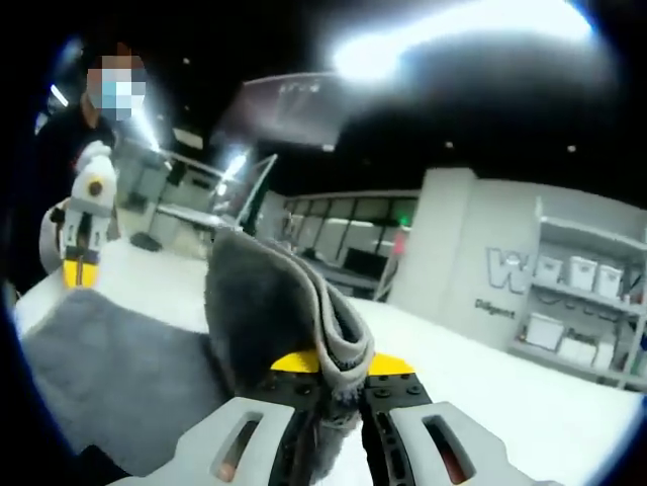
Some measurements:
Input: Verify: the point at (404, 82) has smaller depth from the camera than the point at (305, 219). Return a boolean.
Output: true
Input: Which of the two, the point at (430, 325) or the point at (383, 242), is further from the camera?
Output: the point at (383, 242)
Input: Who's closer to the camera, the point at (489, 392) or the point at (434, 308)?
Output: the point at (489, 392)
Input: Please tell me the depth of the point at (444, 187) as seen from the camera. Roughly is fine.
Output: 9 feet
